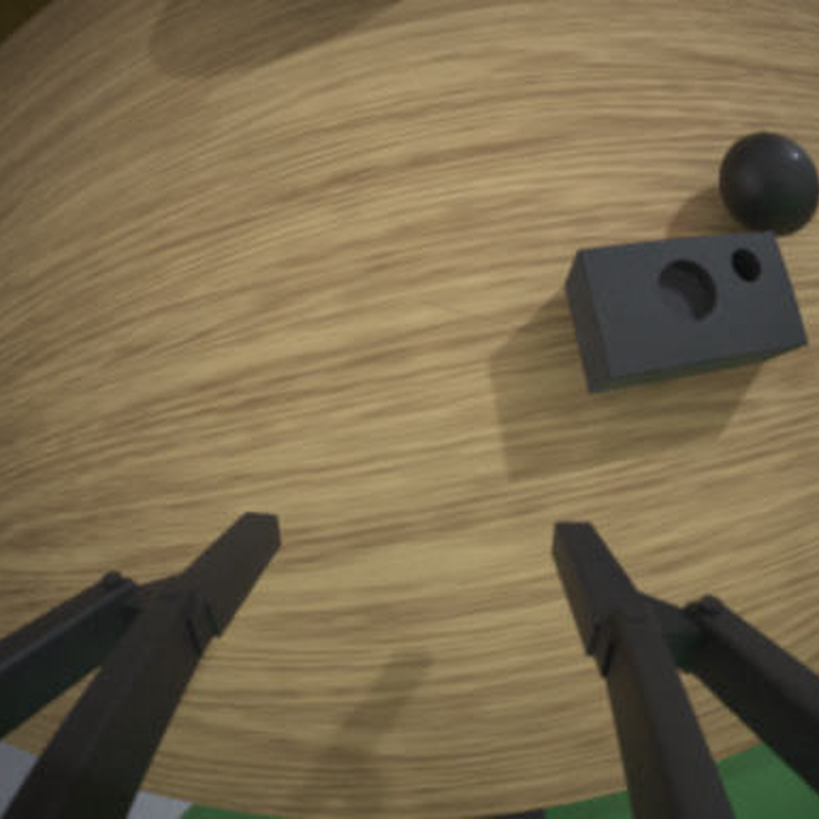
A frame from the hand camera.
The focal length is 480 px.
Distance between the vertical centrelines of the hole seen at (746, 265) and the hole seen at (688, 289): 0.03m
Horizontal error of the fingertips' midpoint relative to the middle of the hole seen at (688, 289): 0.11m
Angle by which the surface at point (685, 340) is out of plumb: 90°
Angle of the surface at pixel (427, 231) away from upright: 90°
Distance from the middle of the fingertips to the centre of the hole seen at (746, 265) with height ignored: 0.13m
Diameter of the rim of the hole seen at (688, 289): 0.02m
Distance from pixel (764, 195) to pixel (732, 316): 0.05m
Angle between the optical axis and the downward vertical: 12°
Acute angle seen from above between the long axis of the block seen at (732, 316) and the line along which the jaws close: 11°
